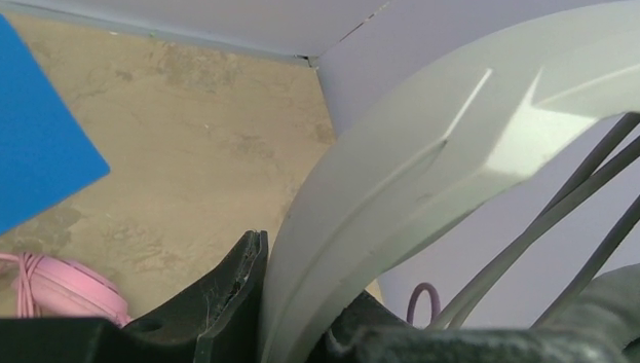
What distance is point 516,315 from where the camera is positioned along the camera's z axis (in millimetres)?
680

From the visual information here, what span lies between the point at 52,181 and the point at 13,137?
6.3cm

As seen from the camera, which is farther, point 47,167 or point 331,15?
point 331,15

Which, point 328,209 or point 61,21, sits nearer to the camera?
point 328,209

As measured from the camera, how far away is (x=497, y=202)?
0.689 metres

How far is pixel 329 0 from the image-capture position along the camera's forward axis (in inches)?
29.56

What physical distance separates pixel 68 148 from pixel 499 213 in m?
0.611

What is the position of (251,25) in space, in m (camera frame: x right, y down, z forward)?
(-0.119, -0.270, 0.751)

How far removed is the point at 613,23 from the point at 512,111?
2.1 centimetres

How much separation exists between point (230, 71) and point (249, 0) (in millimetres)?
122

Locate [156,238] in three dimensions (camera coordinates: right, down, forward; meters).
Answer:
(-0.210, 0.072, 0.564)

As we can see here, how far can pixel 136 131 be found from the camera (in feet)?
1.940

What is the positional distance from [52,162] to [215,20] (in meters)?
0.348

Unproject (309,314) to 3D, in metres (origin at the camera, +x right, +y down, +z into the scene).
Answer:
(-0.002, 0.022, 0.074)

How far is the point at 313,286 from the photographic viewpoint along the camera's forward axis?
0.243ft

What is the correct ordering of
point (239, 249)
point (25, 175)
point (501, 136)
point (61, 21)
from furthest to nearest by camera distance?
point (61, 21) > point (25, 175) > point (239, 249) > point (501, 136)

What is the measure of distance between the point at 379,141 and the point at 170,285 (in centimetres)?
53.7

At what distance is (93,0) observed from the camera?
0.589m

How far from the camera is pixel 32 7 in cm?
55.6

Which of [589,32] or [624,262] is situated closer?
[589,32]

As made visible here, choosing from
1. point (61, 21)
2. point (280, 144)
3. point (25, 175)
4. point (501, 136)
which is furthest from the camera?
point (280, 144)

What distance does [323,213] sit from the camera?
0.079 metres

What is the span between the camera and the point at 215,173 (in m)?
0.657
